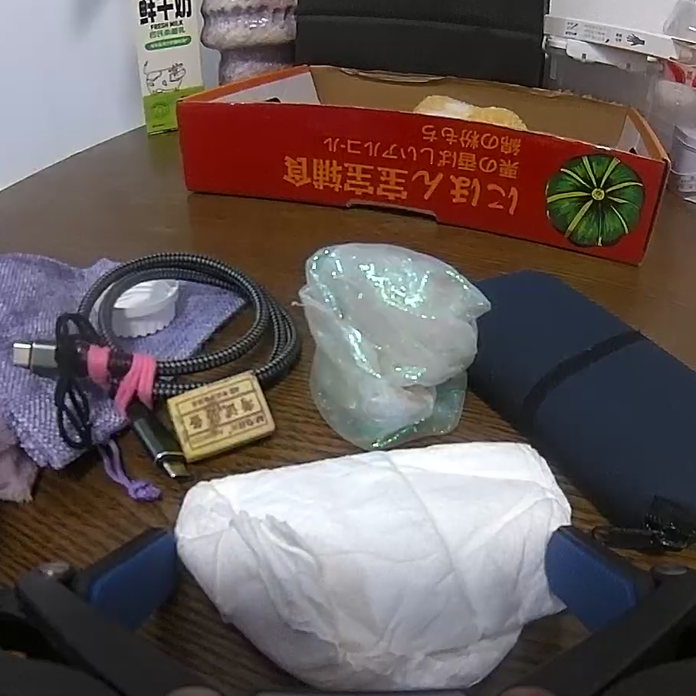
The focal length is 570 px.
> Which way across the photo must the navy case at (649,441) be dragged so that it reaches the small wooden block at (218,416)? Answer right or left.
left
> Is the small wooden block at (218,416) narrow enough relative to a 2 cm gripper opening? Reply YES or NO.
NO
